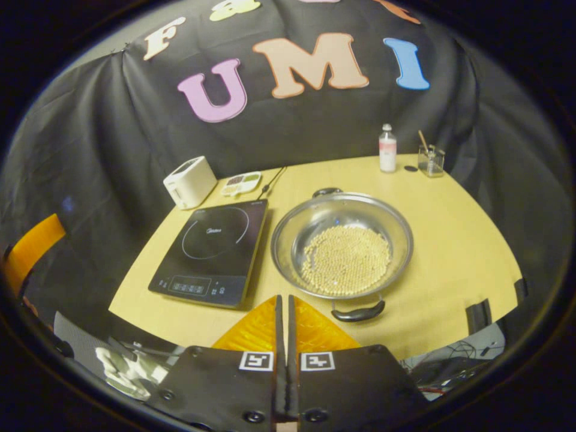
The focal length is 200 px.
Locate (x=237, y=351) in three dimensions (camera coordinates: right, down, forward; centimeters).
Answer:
(-2.1, 6.7, 6.2)

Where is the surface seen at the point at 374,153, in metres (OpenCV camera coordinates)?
(0.368, -0.302, 0.727)

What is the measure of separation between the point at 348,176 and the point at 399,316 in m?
0.533

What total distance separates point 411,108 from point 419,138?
159 mm

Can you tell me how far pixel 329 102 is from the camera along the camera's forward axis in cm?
58.5

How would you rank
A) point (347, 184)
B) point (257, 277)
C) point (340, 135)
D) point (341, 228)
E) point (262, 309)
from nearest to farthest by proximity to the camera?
point (262, 309) < point (257, 277) < point (341, 228) < point (347, 184) < point (340, 135)

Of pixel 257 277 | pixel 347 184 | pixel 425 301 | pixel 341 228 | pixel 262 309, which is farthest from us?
pixel 347 184

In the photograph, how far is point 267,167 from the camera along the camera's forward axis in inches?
32.31

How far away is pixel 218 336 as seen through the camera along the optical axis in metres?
0.282

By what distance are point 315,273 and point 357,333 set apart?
0.510ft

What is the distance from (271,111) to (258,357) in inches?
30.48

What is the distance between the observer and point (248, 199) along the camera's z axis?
680mm

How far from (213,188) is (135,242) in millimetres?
533

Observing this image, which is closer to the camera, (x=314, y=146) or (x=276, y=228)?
(x=276, y=228)

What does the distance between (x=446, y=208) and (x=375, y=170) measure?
0.330 metres

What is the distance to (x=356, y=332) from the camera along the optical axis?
0.802ft

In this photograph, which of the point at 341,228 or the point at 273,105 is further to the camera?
the point at 273,105

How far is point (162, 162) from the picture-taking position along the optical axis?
79.8 cm

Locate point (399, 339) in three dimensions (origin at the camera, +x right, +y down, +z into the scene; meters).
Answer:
(0.181, 0.223, 0.208)

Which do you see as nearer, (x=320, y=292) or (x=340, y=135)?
(x=320, y=292)

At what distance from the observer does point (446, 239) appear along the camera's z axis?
339 mm

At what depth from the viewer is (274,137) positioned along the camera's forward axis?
0.712 metres

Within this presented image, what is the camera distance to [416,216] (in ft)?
1.395
